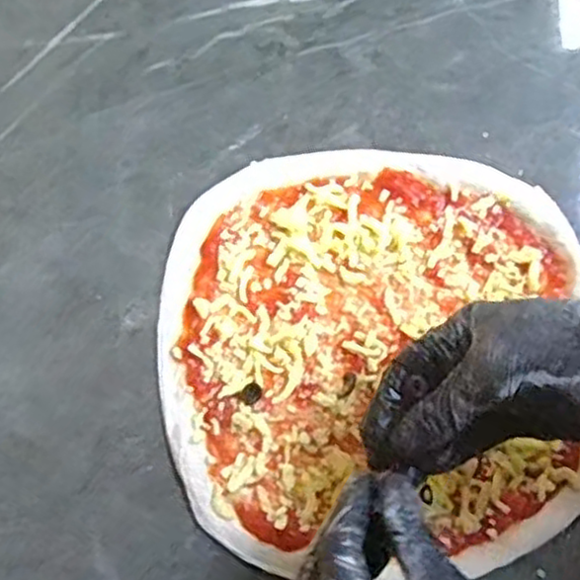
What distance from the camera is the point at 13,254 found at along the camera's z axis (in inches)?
19.83

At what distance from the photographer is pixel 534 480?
17.29 inches

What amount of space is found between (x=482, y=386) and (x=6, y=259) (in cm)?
33.7

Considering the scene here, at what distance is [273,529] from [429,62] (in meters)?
0.350

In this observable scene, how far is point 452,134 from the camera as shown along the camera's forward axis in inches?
20.34

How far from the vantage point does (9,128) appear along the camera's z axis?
528 mm

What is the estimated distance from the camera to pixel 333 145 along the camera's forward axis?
52.0 cm

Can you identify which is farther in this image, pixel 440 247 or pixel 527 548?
pixel 440 247

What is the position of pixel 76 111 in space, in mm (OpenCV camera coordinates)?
(-151, -127, 528)

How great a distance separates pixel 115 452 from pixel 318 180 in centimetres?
22.8

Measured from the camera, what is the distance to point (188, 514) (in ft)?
1.481

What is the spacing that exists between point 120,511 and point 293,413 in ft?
0.415

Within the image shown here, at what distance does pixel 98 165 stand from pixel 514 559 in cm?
38.5

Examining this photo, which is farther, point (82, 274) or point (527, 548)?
point (82, 274)

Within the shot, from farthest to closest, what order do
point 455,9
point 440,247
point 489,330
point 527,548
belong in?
point 455,9 → point 440,247 → point 527,548 → point 489,330

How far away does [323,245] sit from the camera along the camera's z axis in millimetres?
491

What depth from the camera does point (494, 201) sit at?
490 mm

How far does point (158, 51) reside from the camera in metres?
0.540

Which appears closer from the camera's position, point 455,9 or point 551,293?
point 551,293

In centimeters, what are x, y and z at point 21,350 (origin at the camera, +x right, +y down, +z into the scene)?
(-17.8, 4.1, 48.5)

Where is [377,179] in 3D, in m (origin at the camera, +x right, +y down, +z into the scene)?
(0.062, -0.077, 0.503)

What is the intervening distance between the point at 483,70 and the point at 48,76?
0.319 metres

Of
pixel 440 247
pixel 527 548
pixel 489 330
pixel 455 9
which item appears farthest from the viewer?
pixel 455 9
